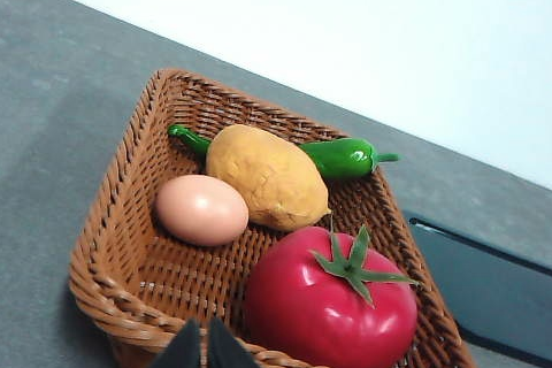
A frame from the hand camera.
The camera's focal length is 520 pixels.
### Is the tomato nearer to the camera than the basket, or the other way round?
the tomato

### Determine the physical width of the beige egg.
6 cm

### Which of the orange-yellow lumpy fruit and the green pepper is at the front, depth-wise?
the orange-yellow lumpy fruit

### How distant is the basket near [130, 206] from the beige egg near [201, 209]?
5 cm

